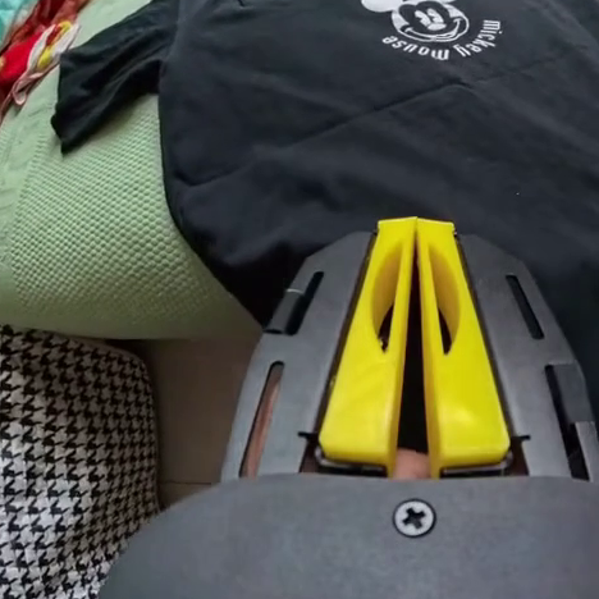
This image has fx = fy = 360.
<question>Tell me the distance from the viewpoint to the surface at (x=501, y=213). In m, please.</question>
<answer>0.27 m</answer>
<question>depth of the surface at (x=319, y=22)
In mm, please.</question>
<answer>363 mm</answer>
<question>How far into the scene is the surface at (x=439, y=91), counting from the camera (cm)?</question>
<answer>31 cm</answer>
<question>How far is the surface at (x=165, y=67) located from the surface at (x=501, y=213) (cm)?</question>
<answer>43 cm</answer>
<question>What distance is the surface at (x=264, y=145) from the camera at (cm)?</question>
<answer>35 cm</answer>
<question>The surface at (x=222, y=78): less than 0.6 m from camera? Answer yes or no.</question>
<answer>yes</answer>
